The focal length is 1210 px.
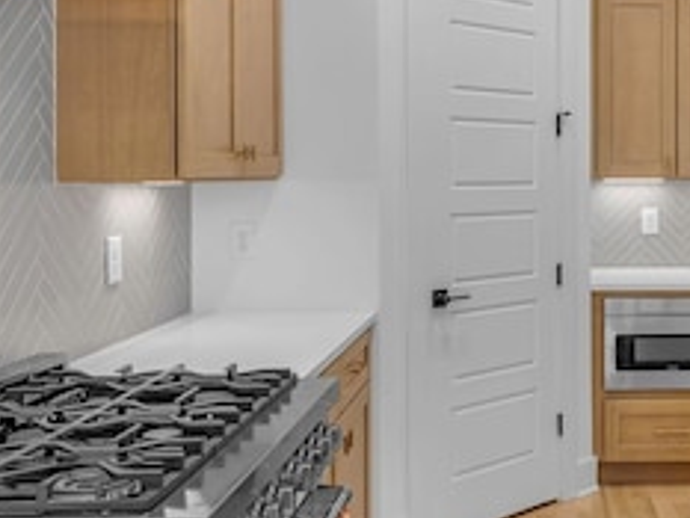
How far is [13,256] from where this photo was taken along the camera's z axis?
2.78 metres

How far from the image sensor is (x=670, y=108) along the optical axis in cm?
556

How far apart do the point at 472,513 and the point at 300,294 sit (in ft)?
3.67

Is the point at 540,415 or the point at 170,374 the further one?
the point at 540,415

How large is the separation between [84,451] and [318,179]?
2.44 m

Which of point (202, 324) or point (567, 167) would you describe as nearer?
point (202, 324)

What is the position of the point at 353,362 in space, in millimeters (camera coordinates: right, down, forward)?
(32, 327, 3834)

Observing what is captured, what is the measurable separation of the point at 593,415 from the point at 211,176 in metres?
2.56

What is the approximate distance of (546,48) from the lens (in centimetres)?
487

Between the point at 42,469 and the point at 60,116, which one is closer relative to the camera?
the point at 42,469

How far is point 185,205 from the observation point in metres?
4.20

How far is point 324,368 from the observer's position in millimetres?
3235

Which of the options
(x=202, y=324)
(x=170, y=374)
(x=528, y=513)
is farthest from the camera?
(x=528, y=513)

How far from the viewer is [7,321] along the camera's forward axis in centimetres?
275

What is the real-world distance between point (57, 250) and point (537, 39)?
8.10 feet

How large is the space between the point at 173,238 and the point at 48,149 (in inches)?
42.6

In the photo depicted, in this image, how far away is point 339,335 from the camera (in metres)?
3.57

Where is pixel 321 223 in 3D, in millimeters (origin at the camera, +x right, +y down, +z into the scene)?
(-74, -121, 4271)

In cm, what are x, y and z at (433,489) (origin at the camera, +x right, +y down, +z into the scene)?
(33, 86, 444)

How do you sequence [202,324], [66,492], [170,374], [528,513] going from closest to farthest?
[66,492] → [170,374] → [202,324] → [528,513]

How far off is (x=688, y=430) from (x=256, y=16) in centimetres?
274

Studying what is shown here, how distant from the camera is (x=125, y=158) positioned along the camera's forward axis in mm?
3065

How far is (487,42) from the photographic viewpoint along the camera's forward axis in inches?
183
